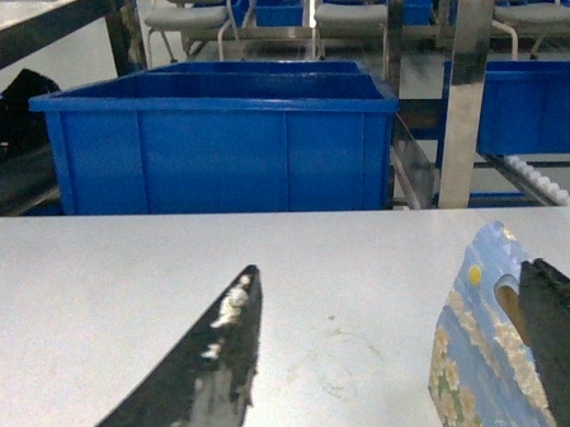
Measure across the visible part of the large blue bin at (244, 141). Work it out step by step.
True size ≈ 44.0 cm
Opposite edges: (51, 144), (390, 139)
Apparent size = √((390 − 51)² + (144 − 139)²) = 339 px
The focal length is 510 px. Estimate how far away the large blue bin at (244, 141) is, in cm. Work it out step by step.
Distance from the camera = focal length × true size / apparent size = 510 × 44.0 / 339 = 66.2 cm
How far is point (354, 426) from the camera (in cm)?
36.8
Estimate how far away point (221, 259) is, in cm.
54.9
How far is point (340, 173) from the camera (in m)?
0.683
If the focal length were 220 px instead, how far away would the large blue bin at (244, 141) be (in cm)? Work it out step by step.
Distance from the camera = focal length × true size / apparent size = 220 × 44.0 / 339 = 28.6 cm
